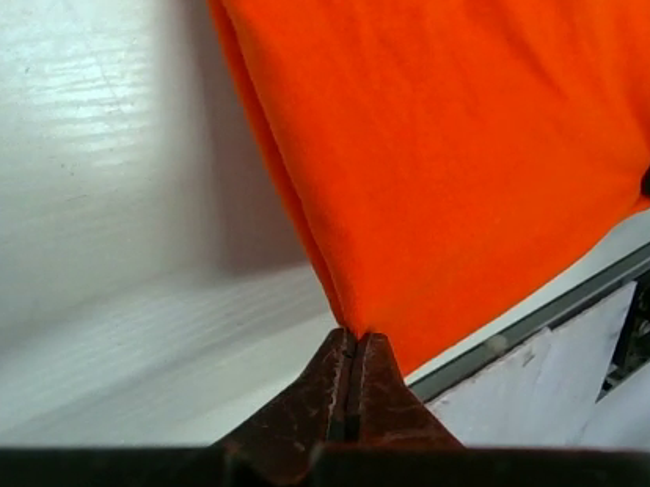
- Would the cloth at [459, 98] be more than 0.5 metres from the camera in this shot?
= No.
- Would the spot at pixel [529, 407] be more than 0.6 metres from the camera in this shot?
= No.
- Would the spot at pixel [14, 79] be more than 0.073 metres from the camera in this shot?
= Yes.
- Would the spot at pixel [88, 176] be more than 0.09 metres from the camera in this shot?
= Yes.
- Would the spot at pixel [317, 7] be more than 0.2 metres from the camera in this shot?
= No.
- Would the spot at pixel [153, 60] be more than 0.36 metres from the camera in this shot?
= No.
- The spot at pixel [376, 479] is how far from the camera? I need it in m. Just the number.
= 0.033
